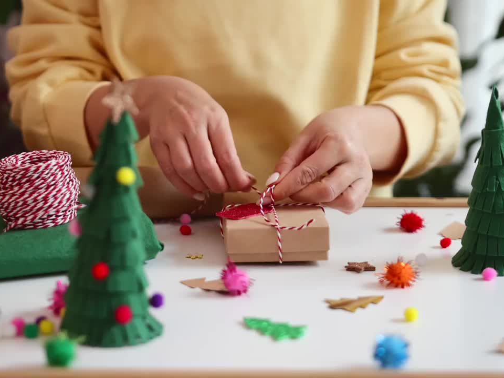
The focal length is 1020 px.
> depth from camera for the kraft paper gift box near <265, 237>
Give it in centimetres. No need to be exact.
88 cm or so.
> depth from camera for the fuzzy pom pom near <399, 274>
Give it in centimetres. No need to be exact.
83 cm or so.
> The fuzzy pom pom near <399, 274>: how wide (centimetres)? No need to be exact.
I'd say 3 cm.
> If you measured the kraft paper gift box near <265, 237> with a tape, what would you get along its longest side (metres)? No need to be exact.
I'd say 0.09 m.
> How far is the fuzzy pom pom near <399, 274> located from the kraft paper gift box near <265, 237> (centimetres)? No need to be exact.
Somewhere around 12 cm.
